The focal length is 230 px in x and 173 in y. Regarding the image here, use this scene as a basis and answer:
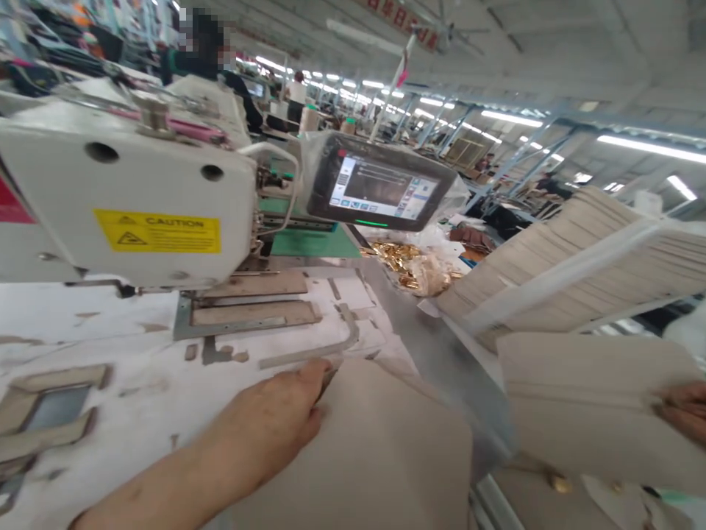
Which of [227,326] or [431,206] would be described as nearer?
[227,326]

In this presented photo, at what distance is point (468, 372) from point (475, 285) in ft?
0.80

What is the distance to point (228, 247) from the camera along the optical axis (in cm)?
19.3

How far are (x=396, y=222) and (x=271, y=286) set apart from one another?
0.25 m

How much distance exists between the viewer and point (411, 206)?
0.38 meters

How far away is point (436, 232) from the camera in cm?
62.9

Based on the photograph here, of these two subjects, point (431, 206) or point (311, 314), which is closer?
point (311, 314)

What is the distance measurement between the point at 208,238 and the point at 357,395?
0.886 feet

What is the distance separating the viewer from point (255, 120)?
1.71m

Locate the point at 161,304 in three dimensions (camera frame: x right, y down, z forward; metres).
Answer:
(-0.242, 0.067, 0.305)

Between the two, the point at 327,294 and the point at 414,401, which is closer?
the point at 414,401

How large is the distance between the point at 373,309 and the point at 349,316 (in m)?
0.05

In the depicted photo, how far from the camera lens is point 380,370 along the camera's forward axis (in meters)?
0.31

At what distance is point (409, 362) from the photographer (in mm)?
330

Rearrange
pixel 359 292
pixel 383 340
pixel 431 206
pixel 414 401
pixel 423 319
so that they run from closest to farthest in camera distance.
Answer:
pixel 414 401 < pixel 383 340 < pixel 431 206 < pixel 359 292 < pixel 423 319

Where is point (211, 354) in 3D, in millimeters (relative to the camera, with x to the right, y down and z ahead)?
(-162, 136, 273)

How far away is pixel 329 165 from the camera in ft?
0.97

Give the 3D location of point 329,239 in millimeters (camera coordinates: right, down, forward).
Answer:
(-61, -89, 617)

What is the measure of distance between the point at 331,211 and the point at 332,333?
24.1 cm

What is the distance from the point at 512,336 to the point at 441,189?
1.036 feet

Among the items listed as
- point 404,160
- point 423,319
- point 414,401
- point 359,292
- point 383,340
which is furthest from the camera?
point 423,319

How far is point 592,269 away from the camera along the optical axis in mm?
301

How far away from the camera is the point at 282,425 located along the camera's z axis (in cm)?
16.5
